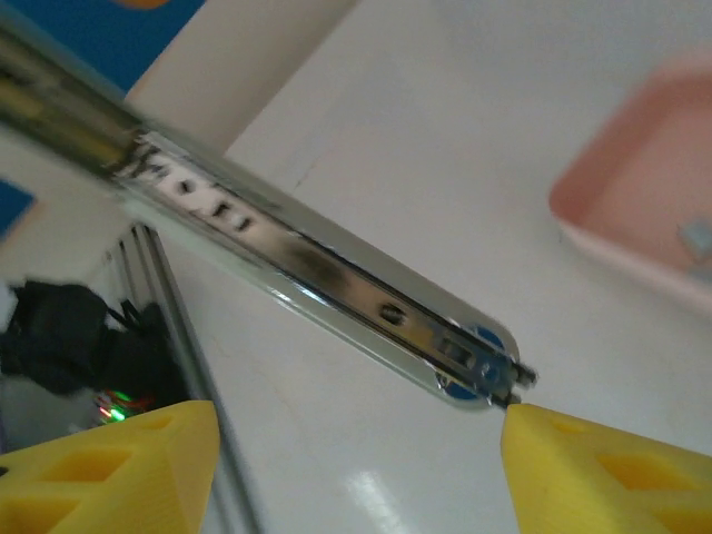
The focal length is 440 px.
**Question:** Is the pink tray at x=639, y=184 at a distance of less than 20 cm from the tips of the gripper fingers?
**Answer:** No.

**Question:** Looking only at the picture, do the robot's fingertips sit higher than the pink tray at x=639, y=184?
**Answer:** No.

